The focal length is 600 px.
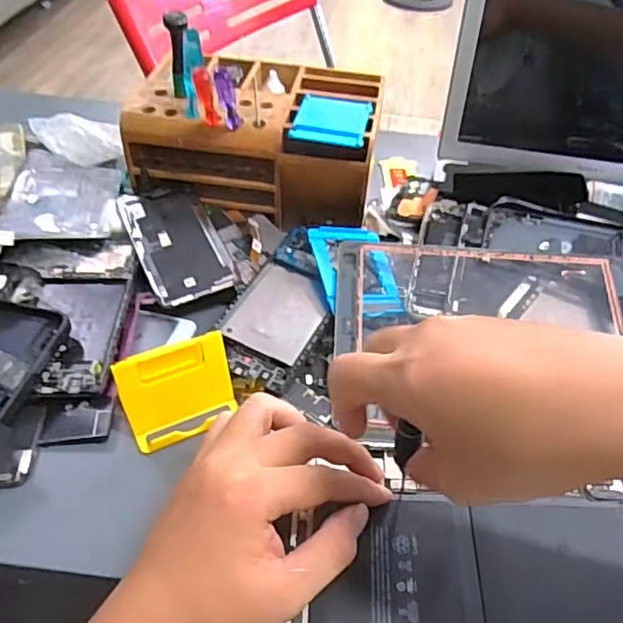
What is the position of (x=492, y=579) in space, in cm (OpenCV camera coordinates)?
(10.0, 14.8, 31.7)

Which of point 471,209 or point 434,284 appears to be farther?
point 471,209

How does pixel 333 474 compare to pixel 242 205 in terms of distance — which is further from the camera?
pixel 242 205

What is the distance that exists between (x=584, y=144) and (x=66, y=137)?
1.943 ft

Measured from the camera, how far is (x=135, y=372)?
1.256ft

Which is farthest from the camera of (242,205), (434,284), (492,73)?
(492,73)

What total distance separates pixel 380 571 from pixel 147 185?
0.38 meters

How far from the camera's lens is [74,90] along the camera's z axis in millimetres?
2230

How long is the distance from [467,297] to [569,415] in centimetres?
27.5

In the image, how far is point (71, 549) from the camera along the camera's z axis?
0.36m

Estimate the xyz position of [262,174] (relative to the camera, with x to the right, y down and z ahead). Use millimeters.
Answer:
(-42, -119, 536)

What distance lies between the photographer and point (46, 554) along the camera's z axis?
35.7cm

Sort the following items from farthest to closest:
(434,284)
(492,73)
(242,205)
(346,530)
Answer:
(492,73), (242,205), (434,284), (346,530)

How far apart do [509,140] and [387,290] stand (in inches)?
36.90

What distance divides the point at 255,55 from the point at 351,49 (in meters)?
1.82

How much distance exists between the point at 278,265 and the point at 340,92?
181 millimetres

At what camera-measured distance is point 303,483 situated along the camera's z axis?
0.31m

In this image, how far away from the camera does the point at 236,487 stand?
28.9 cm

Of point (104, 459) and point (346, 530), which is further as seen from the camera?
point (104, 459)

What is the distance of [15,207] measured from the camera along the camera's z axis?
0.52m

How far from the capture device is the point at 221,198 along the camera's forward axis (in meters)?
0.55

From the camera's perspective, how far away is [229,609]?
0.901 feet

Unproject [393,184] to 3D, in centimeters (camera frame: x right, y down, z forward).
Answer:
(8.6, -13.2, 63.0)
